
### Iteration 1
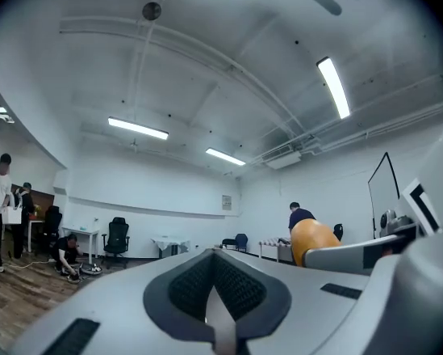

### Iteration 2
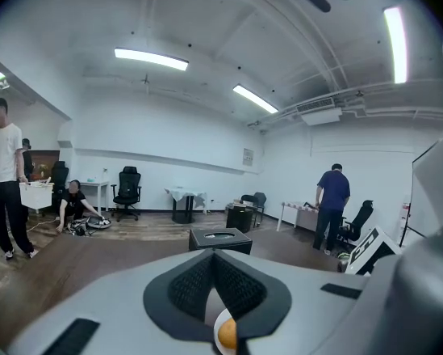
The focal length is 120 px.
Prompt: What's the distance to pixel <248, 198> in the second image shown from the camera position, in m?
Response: 3.11 meters

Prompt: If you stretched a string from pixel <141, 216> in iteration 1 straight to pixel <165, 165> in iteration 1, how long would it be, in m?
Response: 1.82 meters

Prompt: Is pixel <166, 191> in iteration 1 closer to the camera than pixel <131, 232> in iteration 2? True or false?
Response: false

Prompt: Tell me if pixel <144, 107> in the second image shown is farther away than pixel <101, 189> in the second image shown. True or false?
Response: true

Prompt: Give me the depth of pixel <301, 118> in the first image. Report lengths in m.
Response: 2.79 meters

